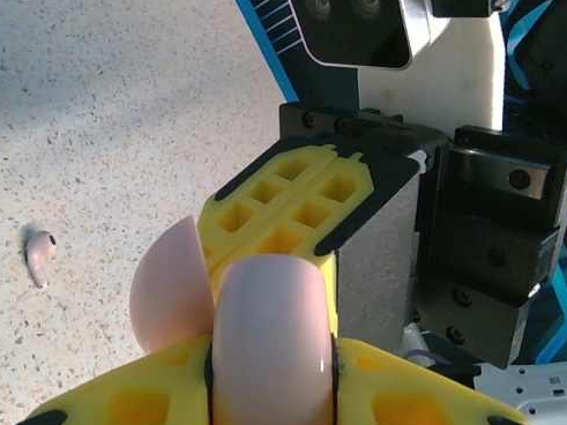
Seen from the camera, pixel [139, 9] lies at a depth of 16.4 inches.
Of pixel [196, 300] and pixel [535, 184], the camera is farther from pixel [535, 184].
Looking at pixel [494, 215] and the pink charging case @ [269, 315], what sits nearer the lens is the pink charging case @ [269, 315].
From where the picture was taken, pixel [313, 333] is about 2.8 inches away.
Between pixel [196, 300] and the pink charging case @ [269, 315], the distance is 0.8 inches.
